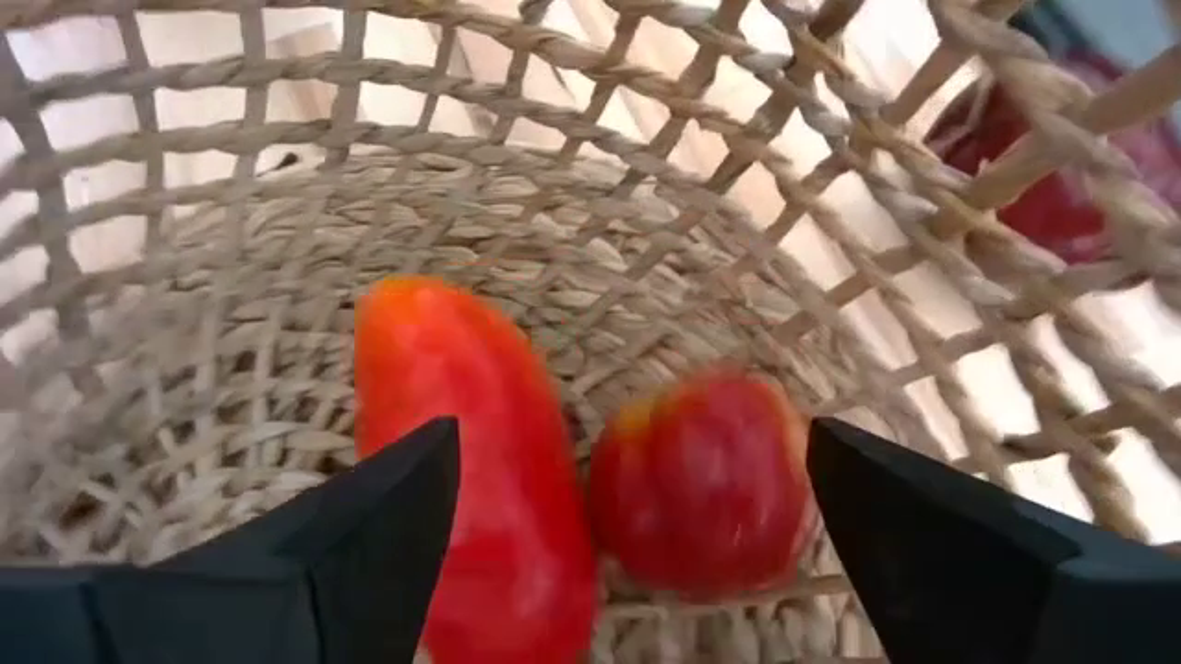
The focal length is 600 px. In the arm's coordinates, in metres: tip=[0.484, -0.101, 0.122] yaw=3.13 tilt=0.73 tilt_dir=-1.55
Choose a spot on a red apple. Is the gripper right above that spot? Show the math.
Red apple: at (700, 484)
Going straight down, the gripper lands at: (632, 476)
Offset right in the image ≈ 0.016 m
Offset up in the image ≈ -0.004 m
Image right, in the arm's axes = (cos(yaw), sin(yaw)) = (cos(3.13), sin(3.13)) = (-1.000, 0.012)
Image up, in the arm's axes = (-sin(yaw), cos(yaw)) = (-0.012, -1.000)
Move = offset right * image right + offset up * image up = 0.016 * (-1.000, 0.012) + (-0.004) * (-0.012, -1.000) = (-0.016, 0.004) m
Target = tip + move = (0.484, -0.101) + (-0.016, 0.004) = (0.468, -0.097) m
Distance to move = sqrt((-0.016)^2 + 0.004^2) = 0.016 m
Lined up (within 0.02 m)? 0.016 < 0.02, so yes
